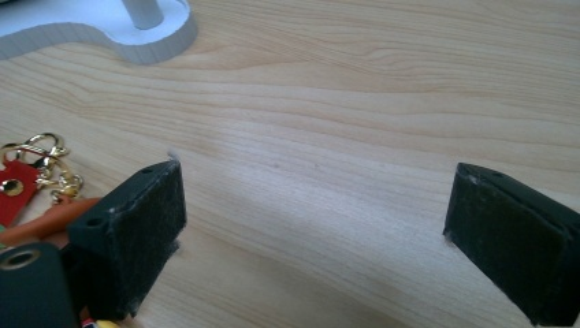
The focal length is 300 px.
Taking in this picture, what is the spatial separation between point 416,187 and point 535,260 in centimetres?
8.0

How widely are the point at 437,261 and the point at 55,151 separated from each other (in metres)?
0.202

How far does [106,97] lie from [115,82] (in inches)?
0.51

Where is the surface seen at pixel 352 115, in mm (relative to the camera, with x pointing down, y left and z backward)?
(-27, -35, -167)

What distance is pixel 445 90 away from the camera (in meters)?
0.174

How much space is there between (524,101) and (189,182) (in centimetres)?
19.0

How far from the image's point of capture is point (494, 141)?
155 mm

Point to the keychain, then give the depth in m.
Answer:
(32,185), 0.148 m

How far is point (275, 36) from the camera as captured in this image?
203 millimetres

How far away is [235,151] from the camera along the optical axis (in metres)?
0.159

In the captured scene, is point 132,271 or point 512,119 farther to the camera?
point 512,119

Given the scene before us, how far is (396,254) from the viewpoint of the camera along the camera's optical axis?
0.420 feet

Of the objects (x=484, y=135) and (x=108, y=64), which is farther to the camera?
(x=108, y=64)

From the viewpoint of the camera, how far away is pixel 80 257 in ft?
0.205

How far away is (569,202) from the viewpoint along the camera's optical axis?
0.137 metres

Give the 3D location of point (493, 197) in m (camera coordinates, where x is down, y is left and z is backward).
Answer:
(0.009, -0.052, -0.075)

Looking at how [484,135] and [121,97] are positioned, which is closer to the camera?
[484,135]

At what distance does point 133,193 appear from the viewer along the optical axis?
7.2cm
